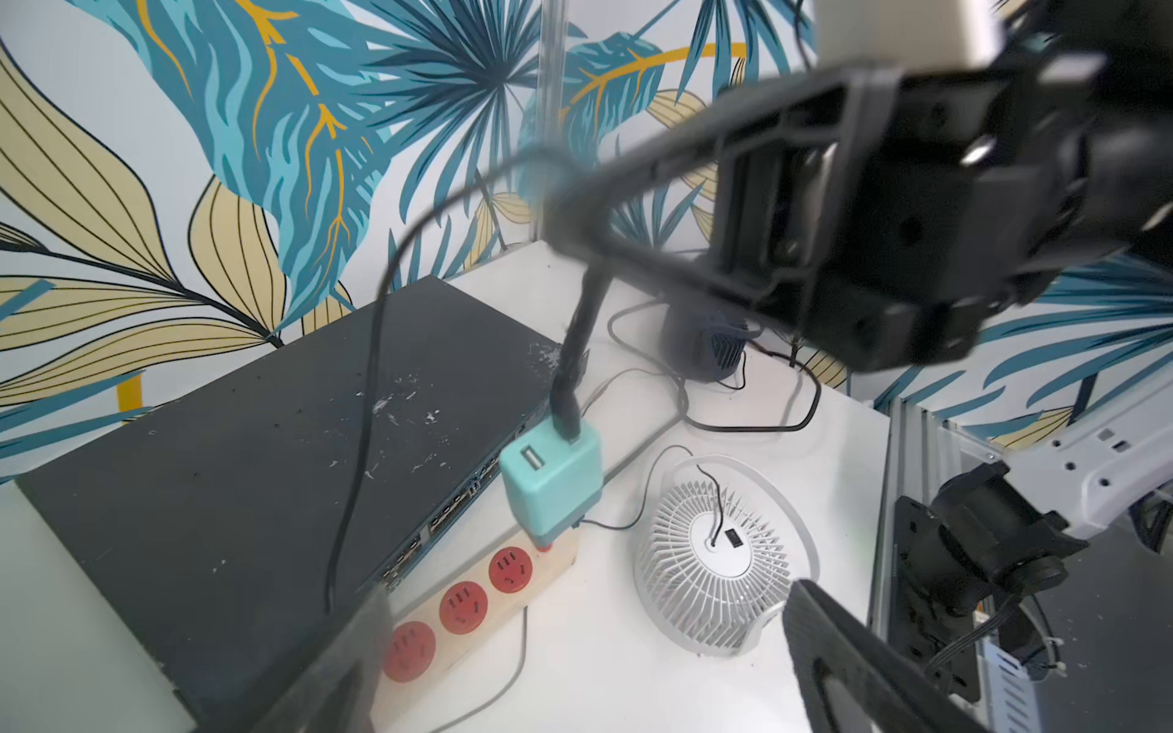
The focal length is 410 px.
Query: If the only one of the teal charger at pixel (x=551, y=469) and the power strip at pixel (x=490, y=589) left unmoved is the one nearest the lens, is the power strip at pixel (x=490, y=589) left unmoved?
Result: No.
Query: With y measured downward from the top of the image, whose center has the higher y number, the teal charger at pixel (x=551, y=469) or the power strip at pixel (x=490, y=589)?
Result: The power strip.
Query: If the teal charger at pixel (x=551, y=469) and the power strip at pixel (x=490, y=589) were towed in a line straight toward the camera, would the teal charger at pixel (x=551, y=469) be in front?
Result: Yes.
Query: If a waterline drawn on the image rose steadily from its bottom edge, which of the teal charger at pixel (x=551, y=469) or the power strip at pixel (x=490, y=589) would it reach last?
Result: The teal charger.
